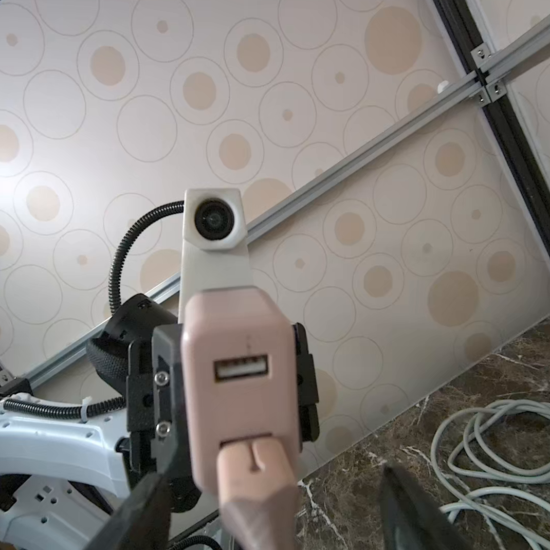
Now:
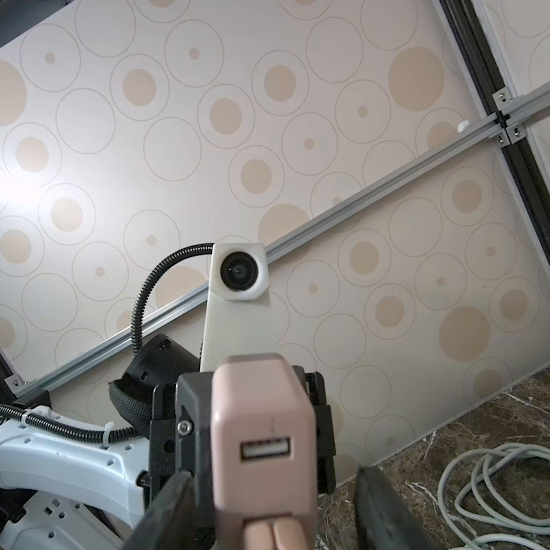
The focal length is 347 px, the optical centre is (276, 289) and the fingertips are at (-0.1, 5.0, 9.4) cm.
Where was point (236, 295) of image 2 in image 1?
[212, 244]
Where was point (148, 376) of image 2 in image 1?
[126, 335]
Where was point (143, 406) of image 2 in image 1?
[118, 361]
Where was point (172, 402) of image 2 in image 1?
[149, 356]
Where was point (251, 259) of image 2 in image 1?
[227, 206]
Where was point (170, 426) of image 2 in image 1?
[148, 380]
